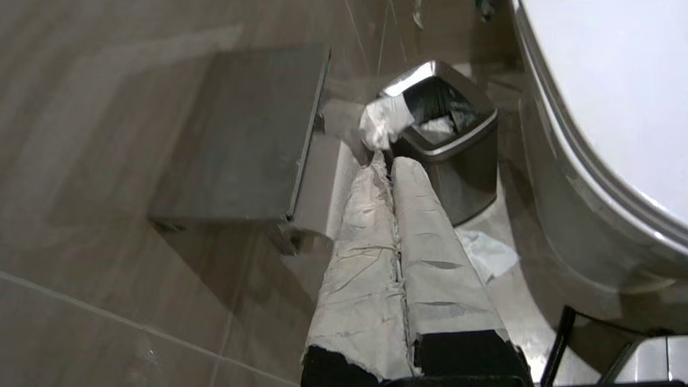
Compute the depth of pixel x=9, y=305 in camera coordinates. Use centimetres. 20.4 cm.
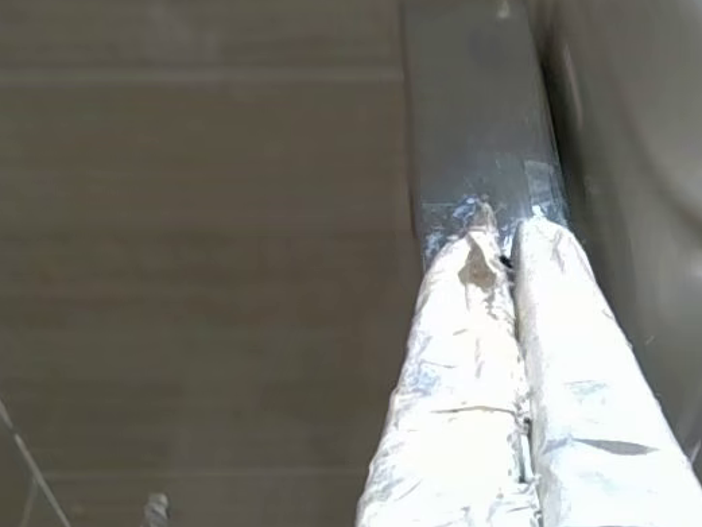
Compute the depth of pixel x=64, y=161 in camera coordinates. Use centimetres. 42.5 cm.
